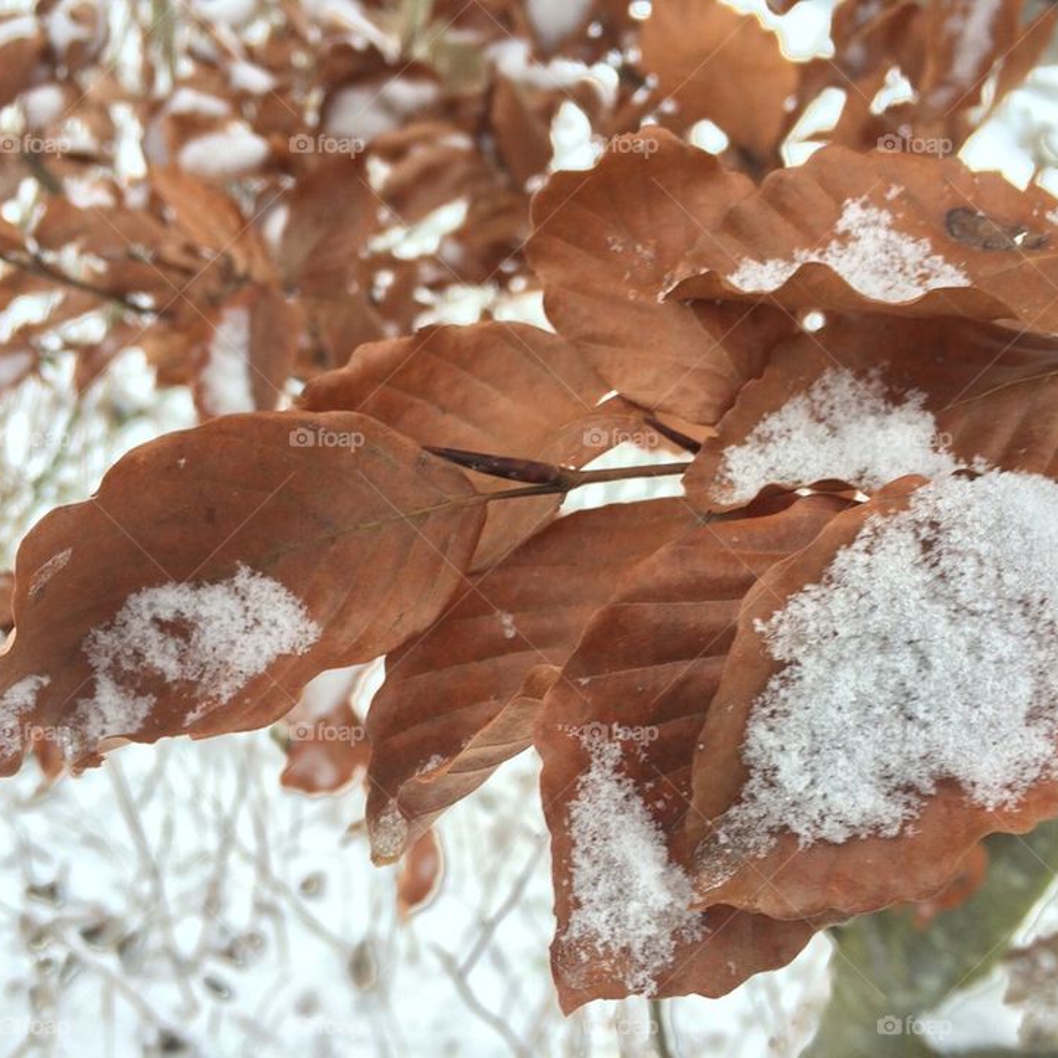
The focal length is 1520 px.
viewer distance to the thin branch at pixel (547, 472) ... 6.8in
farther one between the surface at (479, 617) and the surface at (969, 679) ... the surface at (479, 617)
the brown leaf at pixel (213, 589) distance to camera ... 6.4in
